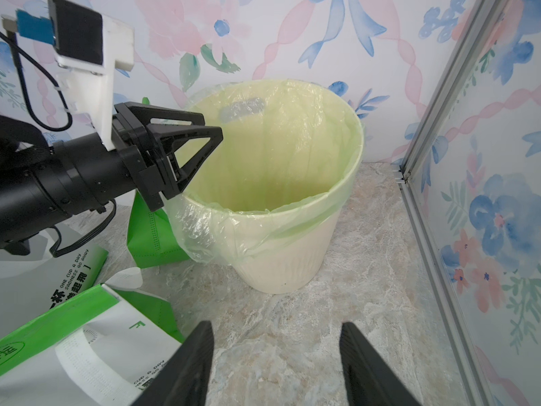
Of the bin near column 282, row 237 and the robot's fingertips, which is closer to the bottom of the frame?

The robot's fingertips

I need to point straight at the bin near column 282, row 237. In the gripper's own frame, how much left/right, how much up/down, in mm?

Left: 1 millimetre and down: 46 millimetres

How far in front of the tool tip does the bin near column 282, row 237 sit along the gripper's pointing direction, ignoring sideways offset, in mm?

About 132 millimetres

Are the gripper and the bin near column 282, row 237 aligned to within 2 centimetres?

No

